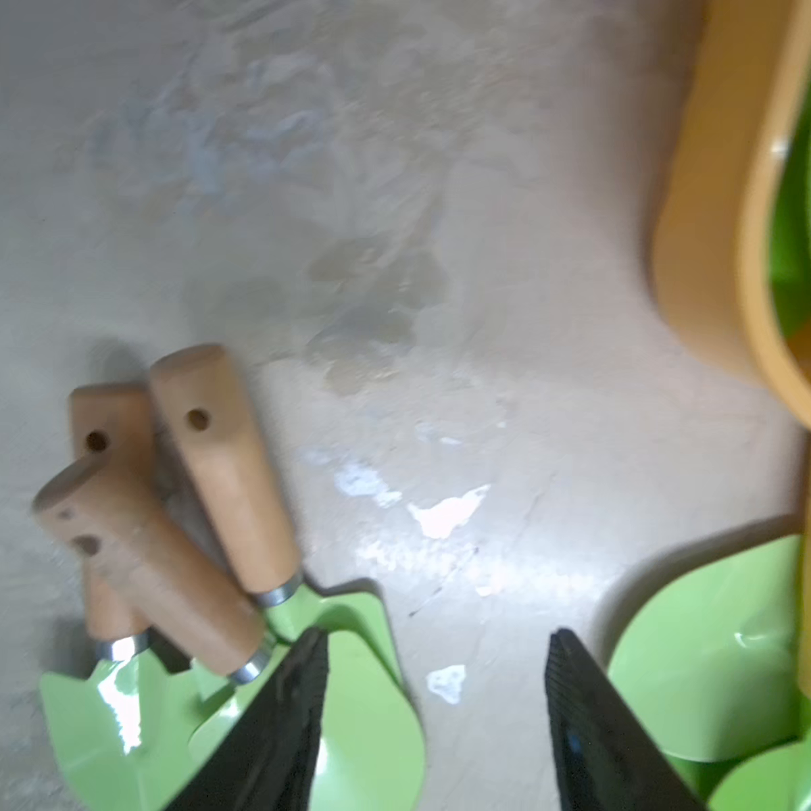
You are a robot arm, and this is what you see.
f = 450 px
- in-plane offset from the gripper's centerline to the wooden handle seen at (200, 392): Left by 7.1 cm / up by 3.1 cm
- camera-to-wooden handle seen at (200, 392) distance: 12.8 cm
